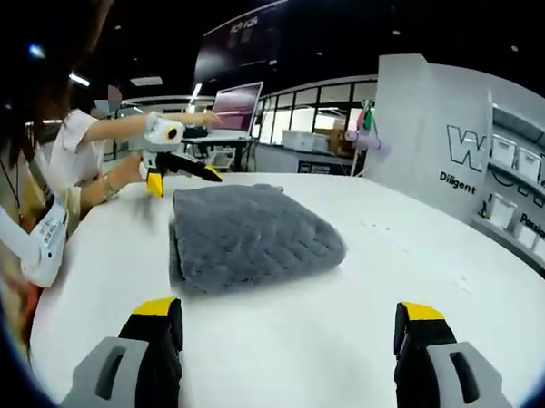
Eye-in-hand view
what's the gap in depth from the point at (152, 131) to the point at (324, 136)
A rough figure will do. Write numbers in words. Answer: two thousand three hundred thirty-one millimetres
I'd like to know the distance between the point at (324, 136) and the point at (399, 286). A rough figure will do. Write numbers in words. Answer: two thousand seven hundred fifty-one millimetres
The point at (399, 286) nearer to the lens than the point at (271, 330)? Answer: no
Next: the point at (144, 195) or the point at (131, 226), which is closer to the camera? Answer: the point at (131, 226)
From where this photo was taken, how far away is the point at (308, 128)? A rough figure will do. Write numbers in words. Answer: four thousand six hundred twelve millimetres
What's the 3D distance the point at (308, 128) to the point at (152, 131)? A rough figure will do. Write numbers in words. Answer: four thousand eight hundred four millimetres
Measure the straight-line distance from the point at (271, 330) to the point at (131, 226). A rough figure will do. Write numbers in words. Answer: two hundred eighty-four millimetres
